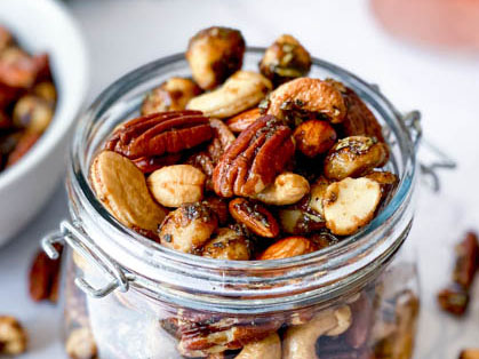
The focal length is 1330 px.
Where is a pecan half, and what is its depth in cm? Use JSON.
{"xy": [160, 134], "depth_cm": 37.3}
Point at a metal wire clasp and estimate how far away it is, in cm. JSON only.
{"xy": [88, 254], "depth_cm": 37.2}
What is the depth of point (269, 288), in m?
0.352
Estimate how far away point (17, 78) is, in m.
0.494
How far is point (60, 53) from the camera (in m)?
0.506
